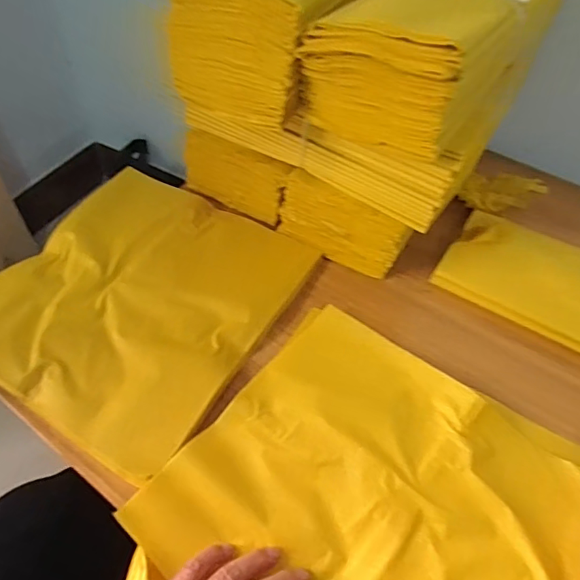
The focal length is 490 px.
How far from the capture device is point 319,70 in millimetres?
440

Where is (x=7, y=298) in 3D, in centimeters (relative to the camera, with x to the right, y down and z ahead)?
(-30.1, 0.9, 50.5)

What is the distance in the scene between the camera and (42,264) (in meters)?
0.542

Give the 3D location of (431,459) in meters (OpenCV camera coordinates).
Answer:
(0.119, 0.144, 0.434)

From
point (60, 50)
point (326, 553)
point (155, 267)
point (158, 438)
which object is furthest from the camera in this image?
point (60, 50)

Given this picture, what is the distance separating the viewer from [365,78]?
0.422m

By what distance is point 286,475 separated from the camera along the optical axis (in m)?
0.425

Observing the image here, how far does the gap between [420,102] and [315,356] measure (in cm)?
24.3

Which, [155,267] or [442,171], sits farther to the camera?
[155,267]

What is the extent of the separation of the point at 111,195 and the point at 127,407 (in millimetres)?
296

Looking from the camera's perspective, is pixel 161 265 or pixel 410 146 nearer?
pixel 410 146

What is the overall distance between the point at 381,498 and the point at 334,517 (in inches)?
1.62

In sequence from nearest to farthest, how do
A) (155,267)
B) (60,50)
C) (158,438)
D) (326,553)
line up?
(326,553) → (158,438) → (155,267) → (60,50)

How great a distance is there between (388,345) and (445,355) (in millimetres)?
74

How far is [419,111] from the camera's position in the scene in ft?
1.364

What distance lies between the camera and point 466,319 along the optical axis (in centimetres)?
54.7

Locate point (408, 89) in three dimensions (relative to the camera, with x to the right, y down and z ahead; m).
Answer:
(0.095, -0.162, 0.407)

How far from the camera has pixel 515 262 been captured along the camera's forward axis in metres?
0.544

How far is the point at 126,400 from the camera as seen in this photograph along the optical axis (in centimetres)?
45.4

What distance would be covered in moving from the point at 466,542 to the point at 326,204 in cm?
34.1

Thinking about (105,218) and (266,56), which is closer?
(266,56)

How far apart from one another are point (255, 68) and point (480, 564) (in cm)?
46.0

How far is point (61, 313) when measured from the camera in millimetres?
504
